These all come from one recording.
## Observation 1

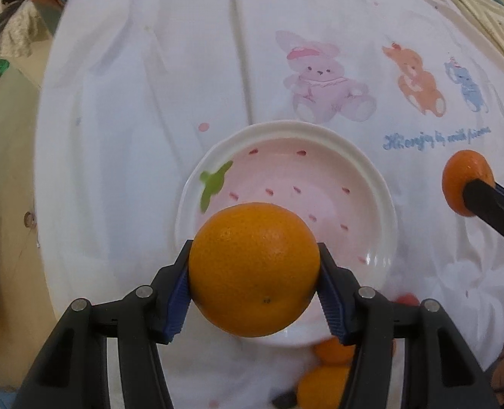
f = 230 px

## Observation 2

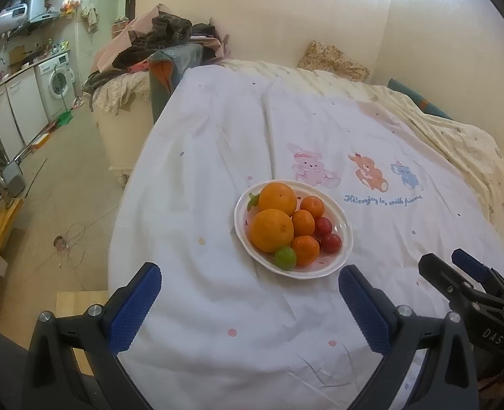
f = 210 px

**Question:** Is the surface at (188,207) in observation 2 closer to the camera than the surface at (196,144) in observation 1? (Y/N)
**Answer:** N.

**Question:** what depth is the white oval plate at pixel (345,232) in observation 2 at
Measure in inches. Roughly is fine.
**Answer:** Approximately 13 inches.

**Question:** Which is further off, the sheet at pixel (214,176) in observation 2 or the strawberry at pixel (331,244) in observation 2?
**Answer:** The sheet.

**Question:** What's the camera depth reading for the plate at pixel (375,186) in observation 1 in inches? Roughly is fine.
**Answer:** Approximately 8 inches.

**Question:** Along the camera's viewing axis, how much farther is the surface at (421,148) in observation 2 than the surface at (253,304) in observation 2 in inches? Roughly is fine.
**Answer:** Approximately 16 inches.

